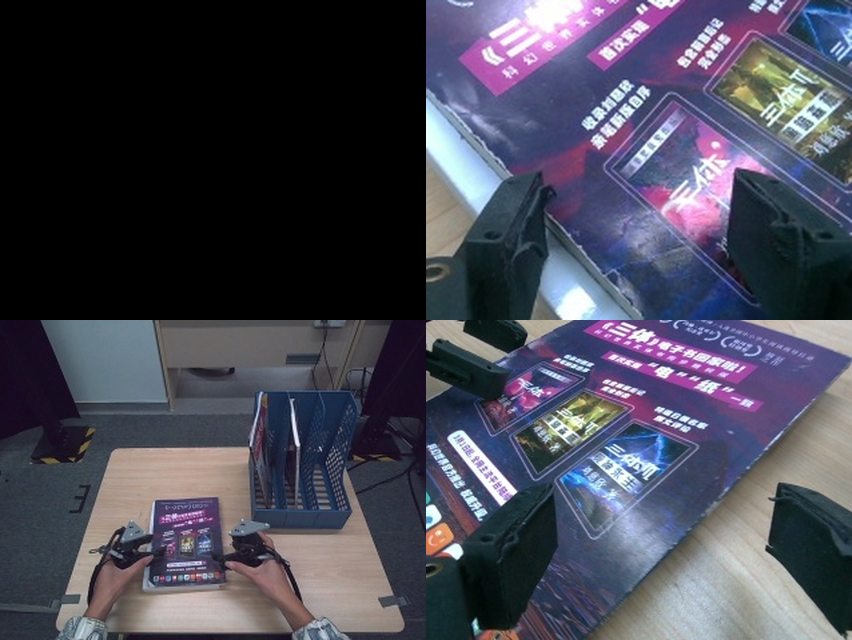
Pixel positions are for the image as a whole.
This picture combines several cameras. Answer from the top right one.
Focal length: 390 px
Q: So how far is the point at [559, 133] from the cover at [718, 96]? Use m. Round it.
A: 0.05 m
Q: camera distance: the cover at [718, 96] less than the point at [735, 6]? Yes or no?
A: yes
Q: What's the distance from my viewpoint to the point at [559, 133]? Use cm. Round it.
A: 11 cm
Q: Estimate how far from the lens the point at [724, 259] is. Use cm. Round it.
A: 10 cm
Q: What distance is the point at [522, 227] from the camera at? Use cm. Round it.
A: 7 cm
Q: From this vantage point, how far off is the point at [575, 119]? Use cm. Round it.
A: 12 cm
